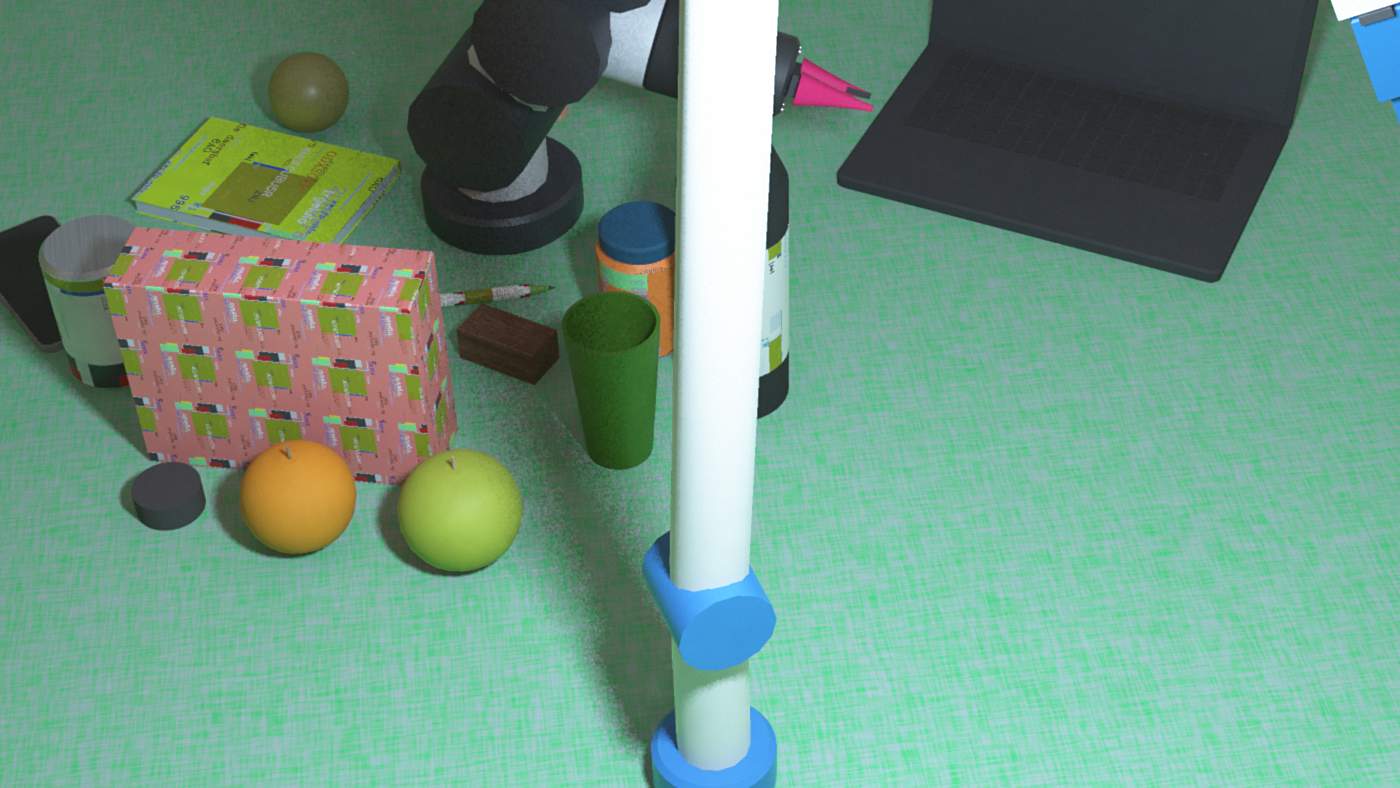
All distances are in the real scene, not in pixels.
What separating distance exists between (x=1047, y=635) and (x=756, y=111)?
0.542 m

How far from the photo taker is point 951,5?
6.193ft

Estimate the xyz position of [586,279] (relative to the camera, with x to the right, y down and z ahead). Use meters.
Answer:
(-0.087, -0.088, 1.707)

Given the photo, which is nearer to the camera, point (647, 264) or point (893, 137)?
point (647, 264)

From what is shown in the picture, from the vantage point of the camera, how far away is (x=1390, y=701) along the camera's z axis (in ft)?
4.523

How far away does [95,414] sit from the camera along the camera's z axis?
1.608 metres

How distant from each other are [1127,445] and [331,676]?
0.569 meters

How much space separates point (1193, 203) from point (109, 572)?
861mm

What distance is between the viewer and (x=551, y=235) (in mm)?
1732

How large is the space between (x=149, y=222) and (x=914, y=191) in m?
0.609

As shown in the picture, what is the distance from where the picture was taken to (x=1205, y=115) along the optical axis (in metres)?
1.822

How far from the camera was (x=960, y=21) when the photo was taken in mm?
1891

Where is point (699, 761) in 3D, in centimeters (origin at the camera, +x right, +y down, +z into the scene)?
(0.0, 21.6, 130.7)

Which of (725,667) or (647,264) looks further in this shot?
(647,264)

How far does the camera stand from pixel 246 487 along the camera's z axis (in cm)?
146.5

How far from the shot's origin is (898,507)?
4.973ft

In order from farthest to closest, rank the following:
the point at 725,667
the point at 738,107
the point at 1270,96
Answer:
the point at 1270,96 → the point at 725,667 → the point at 738,107

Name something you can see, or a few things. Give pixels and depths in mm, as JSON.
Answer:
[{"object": "cap", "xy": [168, 496], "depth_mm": 1515}, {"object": "cup", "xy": [614, 376], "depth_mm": 1481}]
